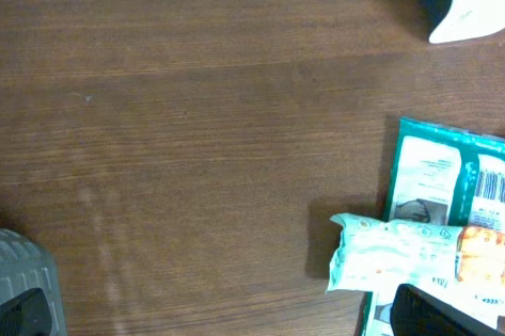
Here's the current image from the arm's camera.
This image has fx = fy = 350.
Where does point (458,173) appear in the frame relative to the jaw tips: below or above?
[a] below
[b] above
b

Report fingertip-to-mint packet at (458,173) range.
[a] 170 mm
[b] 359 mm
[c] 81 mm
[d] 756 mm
b

